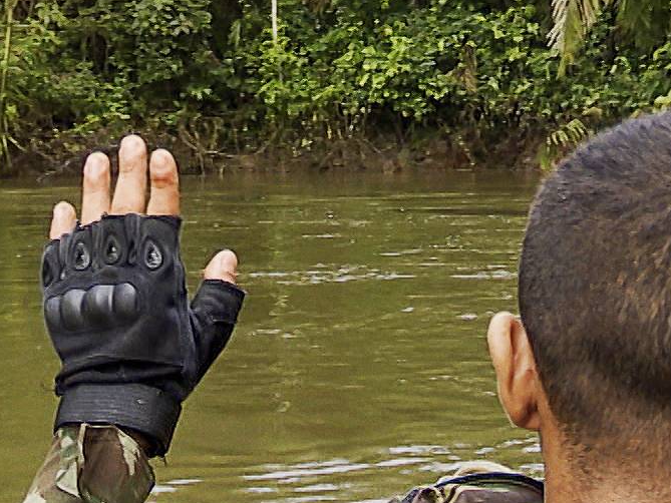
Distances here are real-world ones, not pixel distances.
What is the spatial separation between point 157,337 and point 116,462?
5.0 inches

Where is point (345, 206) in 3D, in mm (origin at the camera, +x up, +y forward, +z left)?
(413, 15173, -97)

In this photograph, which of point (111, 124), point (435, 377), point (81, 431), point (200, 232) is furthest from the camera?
point (111, 124)

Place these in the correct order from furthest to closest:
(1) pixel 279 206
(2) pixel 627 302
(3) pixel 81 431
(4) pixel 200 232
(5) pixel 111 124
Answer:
(5) pixel 111 124, (1) pixel 279 206, (4) pixel 200 232, (3) pixel 81 431, (2) pixel 627 302

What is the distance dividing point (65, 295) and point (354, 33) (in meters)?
22.3

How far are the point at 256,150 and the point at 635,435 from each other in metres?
23.3

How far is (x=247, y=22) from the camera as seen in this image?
24237 millimetres

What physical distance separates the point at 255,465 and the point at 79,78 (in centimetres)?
1916

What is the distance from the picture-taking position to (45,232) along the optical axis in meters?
12.6

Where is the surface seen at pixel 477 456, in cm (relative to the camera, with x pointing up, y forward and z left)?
(-56, 449, -39)

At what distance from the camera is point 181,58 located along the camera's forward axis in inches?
966

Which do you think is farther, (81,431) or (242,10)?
(242,10)

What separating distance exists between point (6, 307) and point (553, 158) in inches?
413

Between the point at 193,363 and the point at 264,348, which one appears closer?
the point at 193,363

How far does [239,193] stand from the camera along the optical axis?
17.9 m

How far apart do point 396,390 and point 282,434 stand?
0.68 m

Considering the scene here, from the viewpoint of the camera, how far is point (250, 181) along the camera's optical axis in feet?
68.9

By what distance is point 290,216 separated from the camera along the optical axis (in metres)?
13.9

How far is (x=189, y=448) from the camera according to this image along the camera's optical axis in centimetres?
484

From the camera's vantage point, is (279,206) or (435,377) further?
(279,206)

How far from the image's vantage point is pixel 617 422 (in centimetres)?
127

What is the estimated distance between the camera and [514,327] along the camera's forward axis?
4.55 ft

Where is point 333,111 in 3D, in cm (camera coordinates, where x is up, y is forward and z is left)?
(202, 2370, 2)
